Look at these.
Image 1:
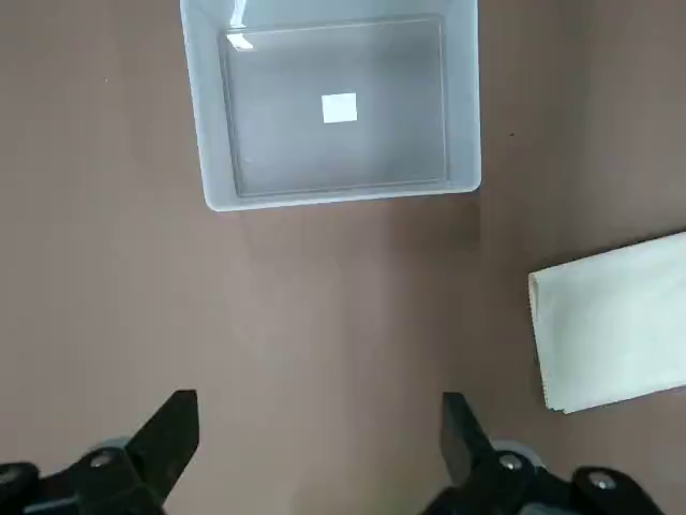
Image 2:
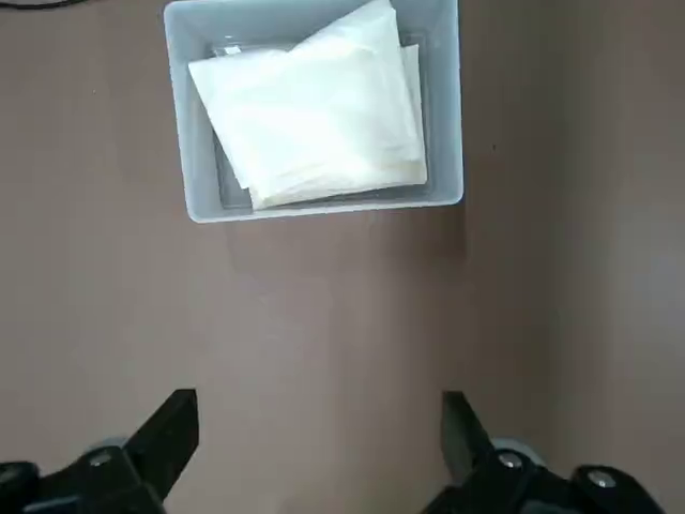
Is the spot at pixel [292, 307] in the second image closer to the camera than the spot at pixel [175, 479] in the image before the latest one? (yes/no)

No.

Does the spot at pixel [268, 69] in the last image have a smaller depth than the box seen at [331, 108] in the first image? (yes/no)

Yes.

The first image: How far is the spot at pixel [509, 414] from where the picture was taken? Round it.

64 cm.

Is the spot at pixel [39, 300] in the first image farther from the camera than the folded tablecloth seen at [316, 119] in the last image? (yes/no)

Yes.

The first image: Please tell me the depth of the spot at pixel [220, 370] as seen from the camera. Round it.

63 cm.

